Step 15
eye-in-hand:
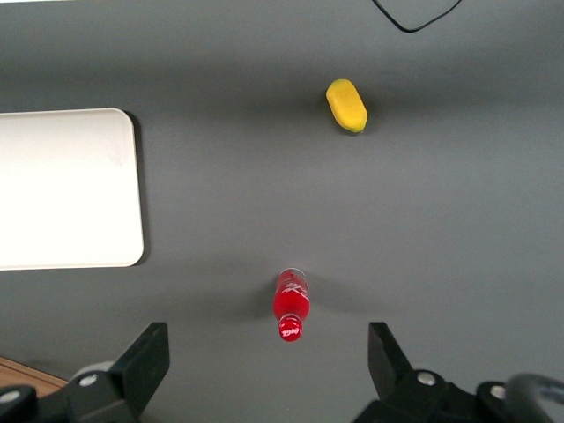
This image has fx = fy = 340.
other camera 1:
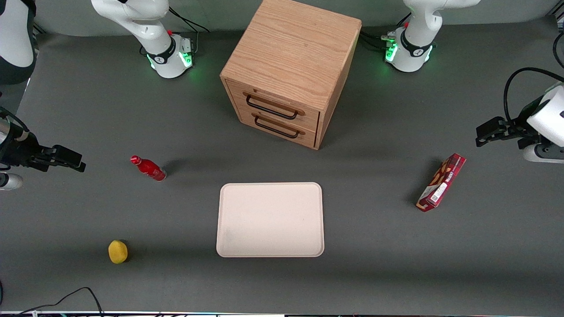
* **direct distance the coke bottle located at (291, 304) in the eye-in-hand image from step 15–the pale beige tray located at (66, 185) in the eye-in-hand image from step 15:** 44.2 cm
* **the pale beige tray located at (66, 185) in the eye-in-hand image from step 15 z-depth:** 58.0 cm
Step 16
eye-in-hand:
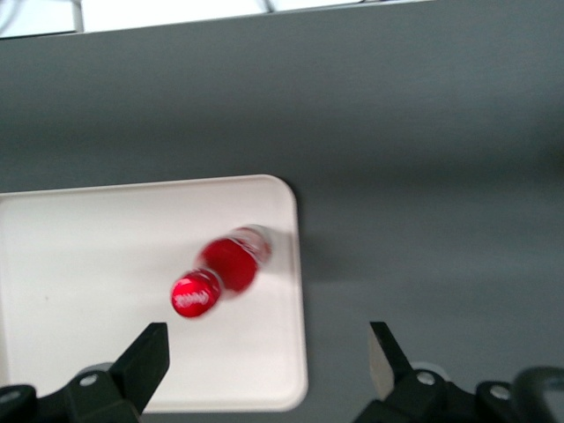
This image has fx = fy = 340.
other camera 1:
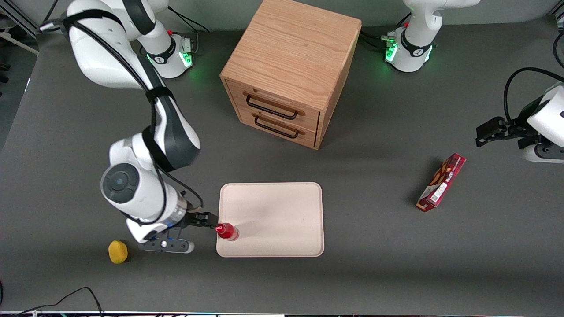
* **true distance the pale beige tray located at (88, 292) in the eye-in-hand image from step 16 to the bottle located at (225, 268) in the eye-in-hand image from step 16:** 25.5 cm
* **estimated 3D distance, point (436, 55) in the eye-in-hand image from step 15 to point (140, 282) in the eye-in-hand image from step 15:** 62.9 cm
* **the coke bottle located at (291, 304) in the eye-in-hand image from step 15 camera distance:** 44.8 cm
